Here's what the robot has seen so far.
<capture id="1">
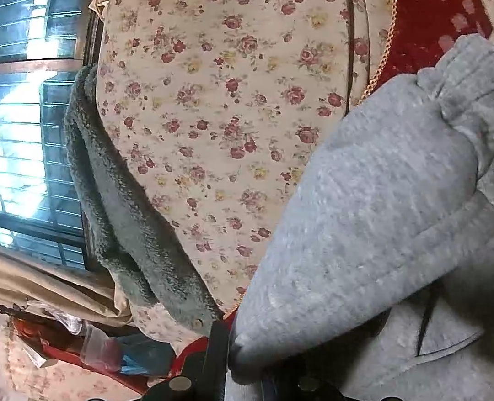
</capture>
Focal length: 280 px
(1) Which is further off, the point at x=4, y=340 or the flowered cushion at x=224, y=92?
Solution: point at x=4, y=340
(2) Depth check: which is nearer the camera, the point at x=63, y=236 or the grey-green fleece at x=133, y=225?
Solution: grey-green fleece at x=133, y=225
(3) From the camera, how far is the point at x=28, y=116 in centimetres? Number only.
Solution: 104.0
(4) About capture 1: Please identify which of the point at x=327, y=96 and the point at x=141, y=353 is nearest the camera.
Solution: point at x=327, y=96
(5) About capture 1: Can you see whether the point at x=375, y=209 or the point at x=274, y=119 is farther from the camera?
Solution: point at x=274, y=119
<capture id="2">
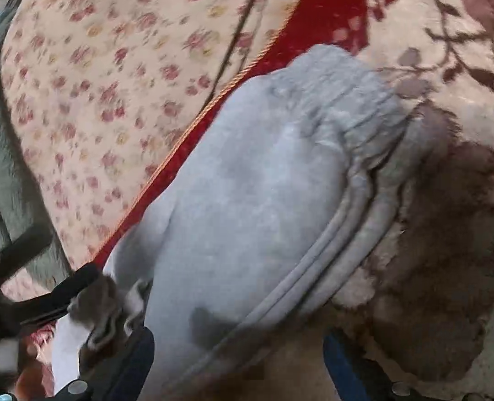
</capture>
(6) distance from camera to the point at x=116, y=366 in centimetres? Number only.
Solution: 7.4
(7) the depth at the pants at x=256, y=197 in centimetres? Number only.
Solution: 13.2
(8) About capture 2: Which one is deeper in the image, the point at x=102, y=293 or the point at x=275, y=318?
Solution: point at x=102, y=293
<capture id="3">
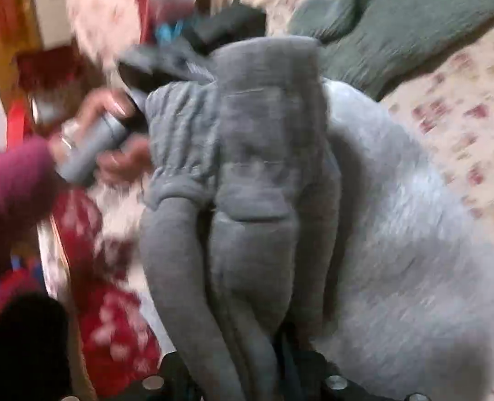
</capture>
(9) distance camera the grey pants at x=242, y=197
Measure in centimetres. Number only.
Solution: 8.6
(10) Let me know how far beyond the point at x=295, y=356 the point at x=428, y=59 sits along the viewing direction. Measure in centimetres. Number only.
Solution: 27.0
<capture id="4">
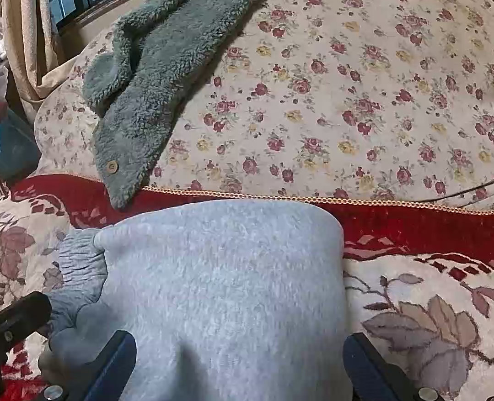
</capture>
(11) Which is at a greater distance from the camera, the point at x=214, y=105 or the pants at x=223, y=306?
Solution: point at x=214, y=105
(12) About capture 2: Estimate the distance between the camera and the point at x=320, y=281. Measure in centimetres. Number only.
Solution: 13.0
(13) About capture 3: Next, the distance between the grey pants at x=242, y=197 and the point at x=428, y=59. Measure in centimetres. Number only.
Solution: 47.4
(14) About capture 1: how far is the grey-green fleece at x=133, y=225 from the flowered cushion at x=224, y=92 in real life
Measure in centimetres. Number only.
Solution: 37.6
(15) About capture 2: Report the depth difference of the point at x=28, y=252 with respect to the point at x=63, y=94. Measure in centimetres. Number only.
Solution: -29.8
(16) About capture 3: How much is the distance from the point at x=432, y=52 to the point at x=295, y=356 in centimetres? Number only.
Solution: 49.5
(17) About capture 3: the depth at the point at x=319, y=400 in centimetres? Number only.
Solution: 6.5
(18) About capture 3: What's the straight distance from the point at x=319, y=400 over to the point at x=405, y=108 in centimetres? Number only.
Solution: 45.9
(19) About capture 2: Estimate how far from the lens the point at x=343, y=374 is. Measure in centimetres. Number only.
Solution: 8.0
